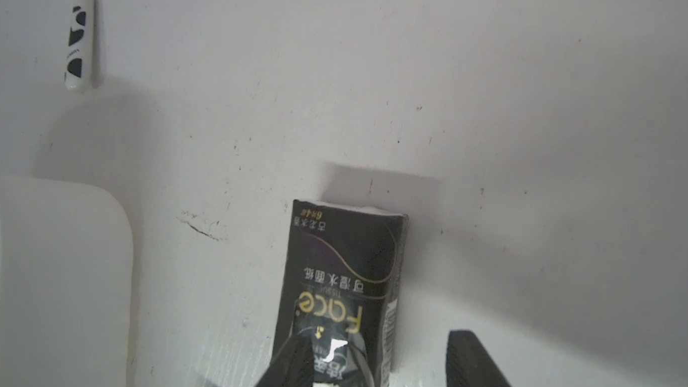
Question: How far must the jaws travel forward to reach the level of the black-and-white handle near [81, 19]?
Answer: About 18.4 centimeters

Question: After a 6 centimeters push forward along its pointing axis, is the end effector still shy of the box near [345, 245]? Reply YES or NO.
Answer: NO

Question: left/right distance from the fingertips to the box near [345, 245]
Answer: Left by 0.6 centimeters

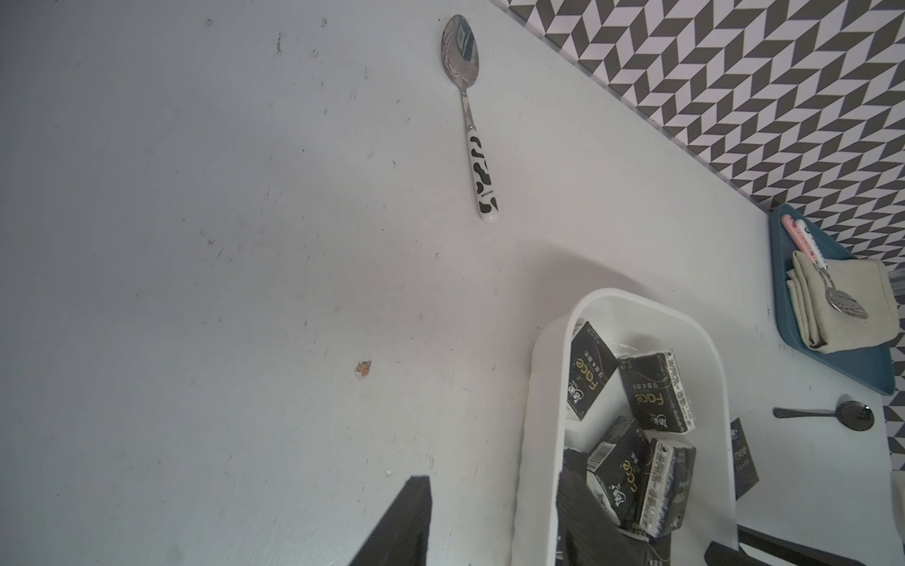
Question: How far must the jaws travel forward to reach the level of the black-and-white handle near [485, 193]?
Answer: About 22.8 centimeters

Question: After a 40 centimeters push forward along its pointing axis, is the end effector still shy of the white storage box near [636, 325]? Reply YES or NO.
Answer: NO

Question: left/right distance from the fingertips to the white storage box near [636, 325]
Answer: Right by 15.1 centimeters

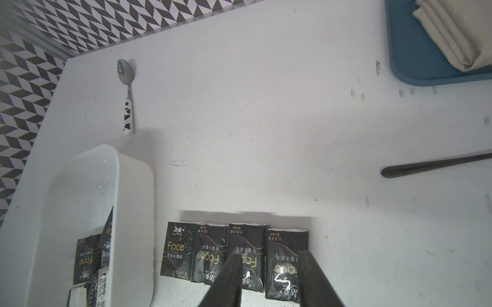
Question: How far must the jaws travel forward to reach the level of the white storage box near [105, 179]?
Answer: About 20.5 centimeters

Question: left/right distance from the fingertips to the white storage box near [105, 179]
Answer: Left by 28.2 centimeters

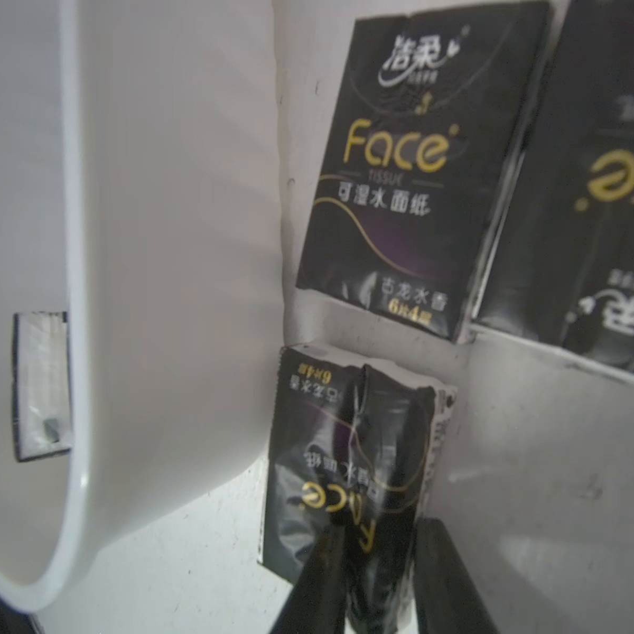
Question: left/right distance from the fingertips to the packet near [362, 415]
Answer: Left by 0.2 centimeters

